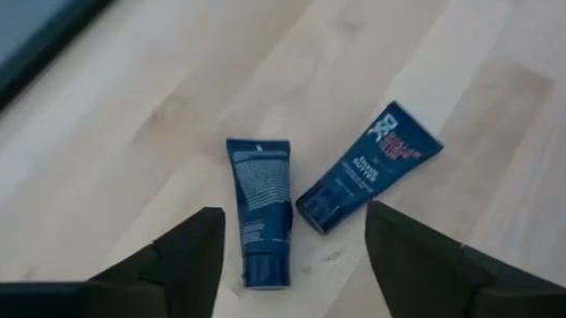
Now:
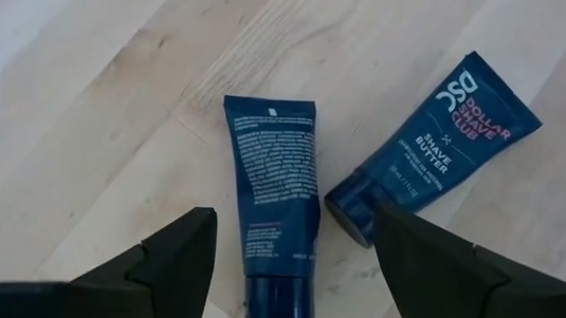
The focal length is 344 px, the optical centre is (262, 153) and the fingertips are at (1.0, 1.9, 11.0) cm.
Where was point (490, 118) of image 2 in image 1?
[407, 145]
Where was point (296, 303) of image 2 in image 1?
[277, 270]
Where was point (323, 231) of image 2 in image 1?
[296, 227]
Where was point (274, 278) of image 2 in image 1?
[261, 254]
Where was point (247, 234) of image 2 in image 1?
[243, 229]
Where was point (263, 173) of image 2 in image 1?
[253, 188]
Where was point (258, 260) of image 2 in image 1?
[251, 244]
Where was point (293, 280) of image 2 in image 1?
[274, 255]
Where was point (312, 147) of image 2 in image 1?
[287, 170]
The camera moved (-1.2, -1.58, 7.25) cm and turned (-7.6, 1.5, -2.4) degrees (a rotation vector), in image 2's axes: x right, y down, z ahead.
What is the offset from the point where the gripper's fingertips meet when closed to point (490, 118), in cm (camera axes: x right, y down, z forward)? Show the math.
Match in image 1: (407, 145)
Lens distortion: small
Corrected for the turn = (407, 145) rotated by (7.6, -1.5, 2.4) degrees = (399, 105)
Shift in x = 399 - 490 = -91 px
Pixels from centre = 399 - 262 = 137 px
Depth = (focal length * move right - pixels from centre * move ahead) / shift = (344 * (-1.2) - 137 * 7.25) / (-91) = (-412.8 - 993.25) / (-91) = -1406.05 / (-91) = 15.5 cm
Right of the camera = (x - centre x) * depth / focal length = (490 - 262) * 15.5 / 344 = 10.3 cm
Down from the camera = (y - centre y) * depth / focal length = (118 - 153) * 15.5 / 344 = -1.6 cm
From the fingertips = (right, down, depth) - fingertips = (10.3, -1.6, 15.5) - (1.0, 1.9, 11.0) = (9.3, -3.5, 4.5) cm
If I closed now, would that point be between the fingertips? no
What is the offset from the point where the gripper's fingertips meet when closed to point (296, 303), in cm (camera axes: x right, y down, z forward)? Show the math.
Match in image 1: (277, 270)
Lens distortion: small
Corrected for the turn = (277, 270) rotated by (7.6, -1.5, 2.4) degrees = (264, 221)
Shift in y = 221 - 303 = -82 px
Pixels from centre = 221 - 153 = 68 px
Depth = (focal length * move down - pixels from centre * move ahead) / shift = (344 * (-1.58) - 68 * 7.25) / (-82) = (-543.52 - 493) / (-82) = -1036.52 / (-82) = 12.6 cm
Right of the camera = (x - centre x) * depth / focal length = (296 - 262) * 12.6 / 344 = 1.2 cm
Down from the camera = (y - centre y) * depth / focal length = (303 - 153) * 12.6 / 344 = 5.5 cm
From the fingertips = (right, down, depth) - fingertips = (1.2, 5.5, 12.6) - (1.0, 1.9, 11.0) = (0.2, 3.6, 1.6) cm
If I closed now, would that point be between the fingertips? no
